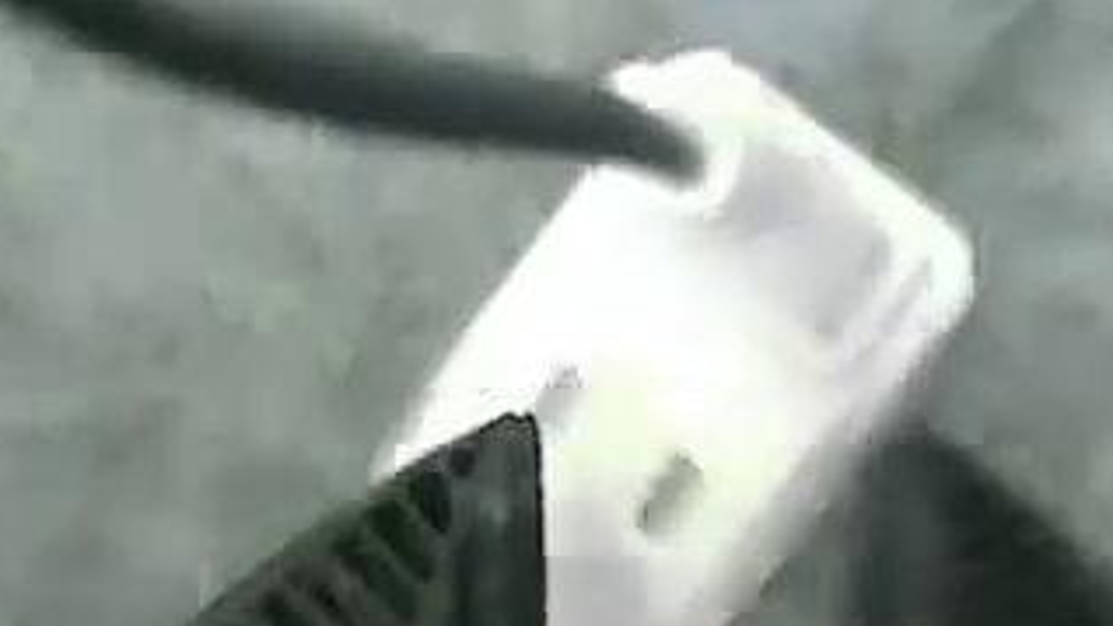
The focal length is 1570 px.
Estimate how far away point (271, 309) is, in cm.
15.3
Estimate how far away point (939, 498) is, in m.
0.118
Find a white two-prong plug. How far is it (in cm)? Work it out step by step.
Location: (712, 340)
Edge pixels: (484, 313), (813, 518)
Span in the image = sqrt((813 - 484)**2 + (518 - 313)**2) = 388 px
Actual span ~ 3.5 cm
Distance = focal length * actual span / span in the image = 1570 * 3.5 / 388 = 14.2 cm
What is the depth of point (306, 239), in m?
0.153
